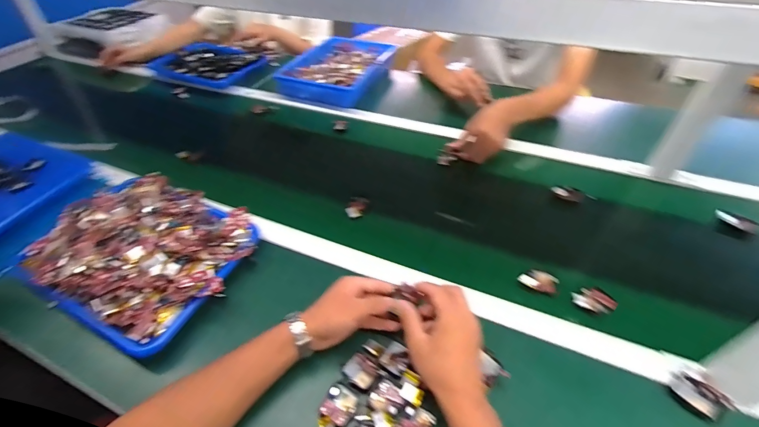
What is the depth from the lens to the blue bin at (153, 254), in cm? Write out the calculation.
Edge pixels: (202, 192), (75, 320)
Real size across the line of sight ≈ 29.4 cm
Apparent size = √((202 − 75)² + (320 − 192)²) = 180 px
Focal length ≈ 360 px
Depth = focal length × real size ÷ apparent size = 360 × 29.4 ÷ 180 = 58.8 cm
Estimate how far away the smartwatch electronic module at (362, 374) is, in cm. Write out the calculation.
Edge pixels: (347, 360), (373, 383)
Real size across the line of sight ≈ 4.4 cm
Apparent size = √((373 − 347)² + (383 − 360)²) = 35 px
Depth = focal length × real size ÷ apparent size = 360 × 4.4 ÷ 35 = 45.3 cm
